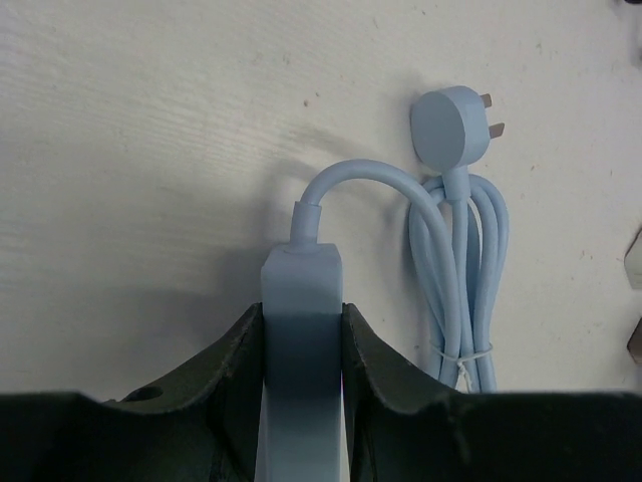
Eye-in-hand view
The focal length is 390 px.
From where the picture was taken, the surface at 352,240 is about 7 inches away.
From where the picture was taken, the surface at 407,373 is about 3 inches away.
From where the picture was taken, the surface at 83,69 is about 5 inches away.
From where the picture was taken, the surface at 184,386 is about 3 inches away.
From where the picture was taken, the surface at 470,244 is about 8 inches away.
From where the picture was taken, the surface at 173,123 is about 5 inches away.
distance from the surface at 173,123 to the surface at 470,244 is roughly 6 inches
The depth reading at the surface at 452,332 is 8 inches.
